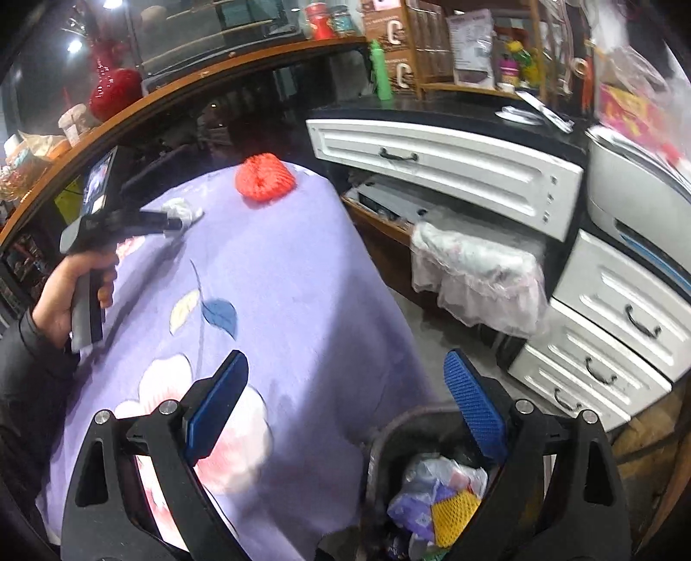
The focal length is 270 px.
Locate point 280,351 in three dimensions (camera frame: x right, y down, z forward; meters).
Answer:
(-0.042, 0.047, 0.165)

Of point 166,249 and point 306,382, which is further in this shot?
point 166,249

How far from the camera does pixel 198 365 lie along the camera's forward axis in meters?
0.17

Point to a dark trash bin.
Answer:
(388, 436)

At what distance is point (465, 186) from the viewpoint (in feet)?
1.56

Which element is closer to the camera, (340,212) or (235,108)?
(340,212)

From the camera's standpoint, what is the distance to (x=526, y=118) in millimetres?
347

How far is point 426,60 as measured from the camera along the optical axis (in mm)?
567

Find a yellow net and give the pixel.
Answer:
[454,511]

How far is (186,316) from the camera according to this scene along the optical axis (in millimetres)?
207

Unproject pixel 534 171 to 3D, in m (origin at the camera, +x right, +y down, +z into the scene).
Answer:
(0.314, -0.179, 0.335)

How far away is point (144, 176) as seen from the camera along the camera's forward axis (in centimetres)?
125.2

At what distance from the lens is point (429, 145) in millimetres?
483

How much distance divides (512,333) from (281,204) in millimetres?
553

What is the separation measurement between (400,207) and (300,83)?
975mm

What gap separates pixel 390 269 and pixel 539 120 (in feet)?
2.38

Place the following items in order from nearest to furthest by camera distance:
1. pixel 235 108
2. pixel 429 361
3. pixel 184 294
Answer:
pixel 184 294
pixel 429 361
pixel 235 108

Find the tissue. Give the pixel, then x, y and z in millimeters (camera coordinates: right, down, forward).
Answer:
(184, 209), at (-234, -100, 323)

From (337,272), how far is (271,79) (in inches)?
78.05

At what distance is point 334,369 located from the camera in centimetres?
16.2
